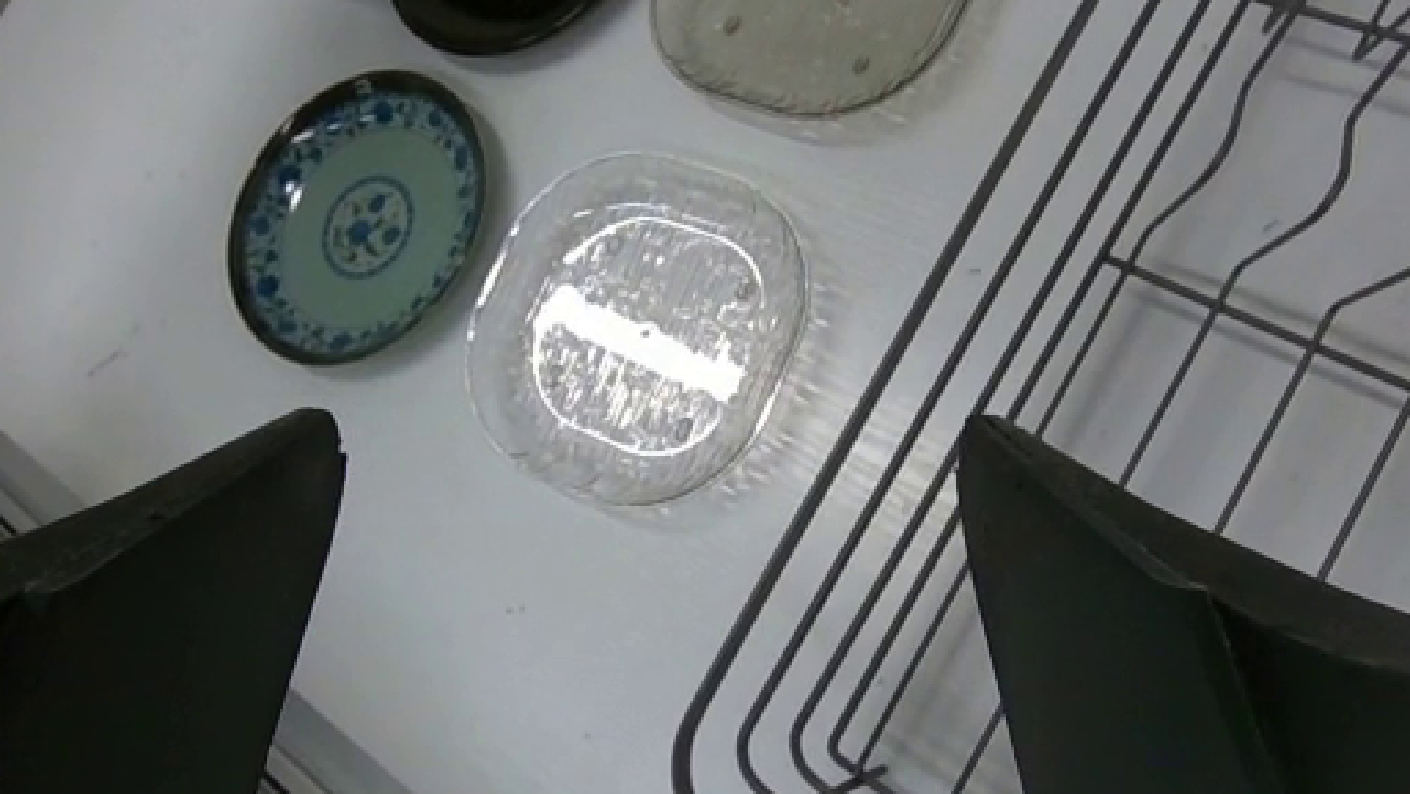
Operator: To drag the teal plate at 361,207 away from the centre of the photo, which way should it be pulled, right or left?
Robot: Left
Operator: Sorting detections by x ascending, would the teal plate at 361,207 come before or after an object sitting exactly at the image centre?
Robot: Before
